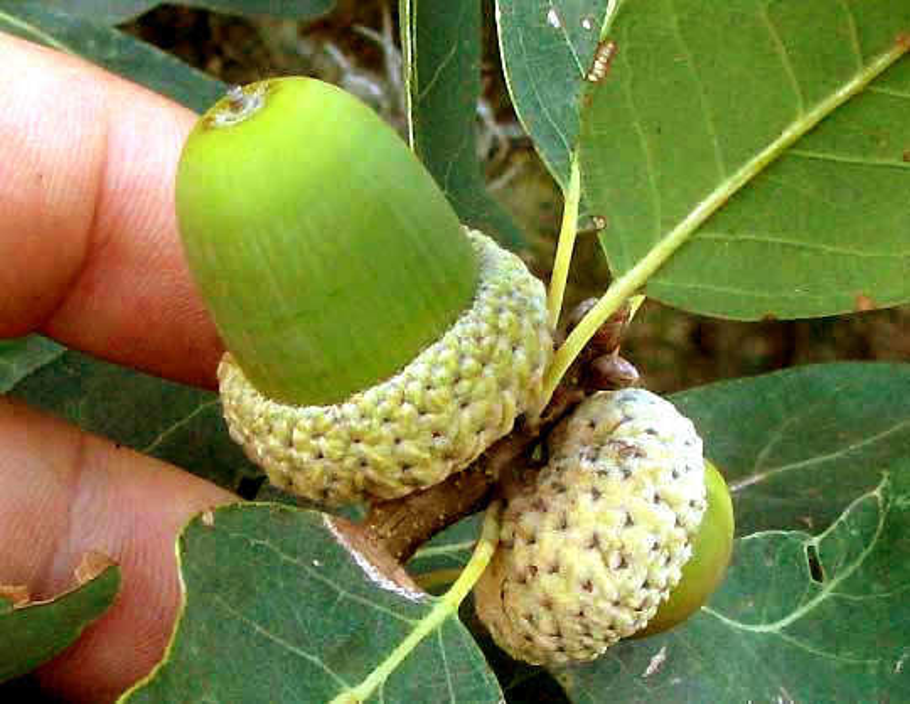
Looking through the camera, the spot at (465, 317) is about 0.115 meters away.
Measured from the camera, the acorn cap @ (408, 401) is 0.112 meters away.
The camera is separated from the brown branch @ (501, 455) by 0.122 meters.
Taking depth into account, the leaf stem @ (565, 246) and the brown branch @ (501, 455) are 0.015 meters apart.
The straight-line distance between the spot at (465, 317) and the acorn cap @ (408, 401) is 0.007 meters.
The leaf stem @ (565, 246) lies at roughly 0.123 meters from the camera.
In the depth comparison of the spot at (32, 509) and the spot at (631, 110), the closer one is the spot at (631, 110).
